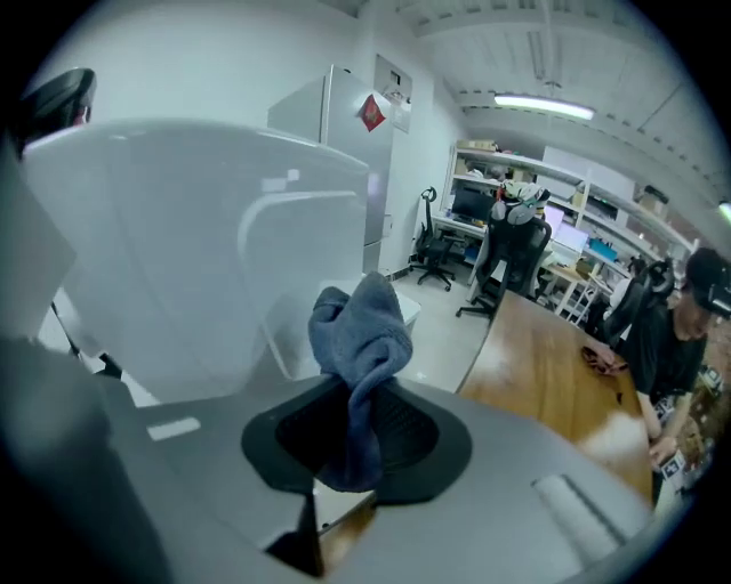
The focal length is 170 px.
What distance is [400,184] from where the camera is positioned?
1.46m

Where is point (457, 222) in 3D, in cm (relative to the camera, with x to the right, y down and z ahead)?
(125.3, -90.0, 208.5)

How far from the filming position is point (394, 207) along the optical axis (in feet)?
5.05

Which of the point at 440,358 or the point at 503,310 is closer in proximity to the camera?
the point at 503,310

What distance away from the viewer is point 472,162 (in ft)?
7.17

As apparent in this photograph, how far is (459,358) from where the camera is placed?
1209mm

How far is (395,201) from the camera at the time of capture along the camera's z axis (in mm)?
1517

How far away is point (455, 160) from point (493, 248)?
6.486 ft

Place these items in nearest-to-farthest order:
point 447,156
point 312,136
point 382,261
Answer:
point 312,136
point 382,261
point 447,156

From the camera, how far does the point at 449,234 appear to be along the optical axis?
2.28m

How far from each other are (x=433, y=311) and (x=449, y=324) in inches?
8.12

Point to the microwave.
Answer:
(173,227)

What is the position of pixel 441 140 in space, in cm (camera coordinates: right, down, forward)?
(107.3, -208.3, 184.8)

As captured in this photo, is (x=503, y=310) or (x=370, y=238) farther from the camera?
(x=370, y=238)

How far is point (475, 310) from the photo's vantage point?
4.998 feet

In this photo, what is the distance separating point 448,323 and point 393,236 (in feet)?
3.35

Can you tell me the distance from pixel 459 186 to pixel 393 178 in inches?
83.38

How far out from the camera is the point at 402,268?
2.15 meters
